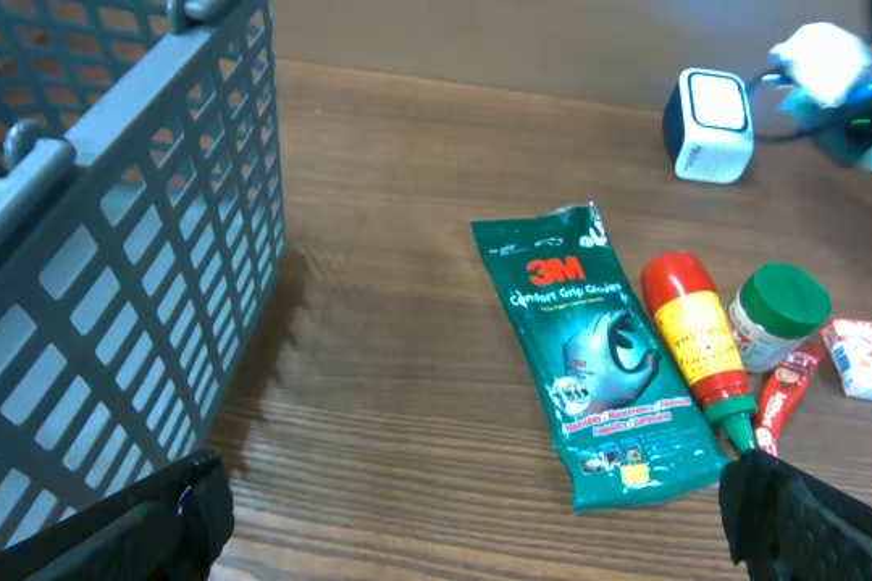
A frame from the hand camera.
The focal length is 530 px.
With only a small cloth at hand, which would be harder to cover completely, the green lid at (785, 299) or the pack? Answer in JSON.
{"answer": "the pack"}

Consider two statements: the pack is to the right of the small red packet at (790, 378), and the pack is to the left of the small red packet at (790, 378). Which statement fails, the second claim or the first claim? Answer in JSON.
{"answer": "the first claim"}

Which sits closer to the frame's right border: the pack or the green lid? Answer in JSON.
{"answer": "the green lid"}

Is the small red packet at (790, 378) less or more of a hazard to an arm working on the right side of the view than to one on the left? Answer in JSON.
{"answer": "more"}

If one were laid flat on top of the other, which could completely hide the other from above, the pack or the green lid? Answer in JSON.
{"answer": "the pack"}

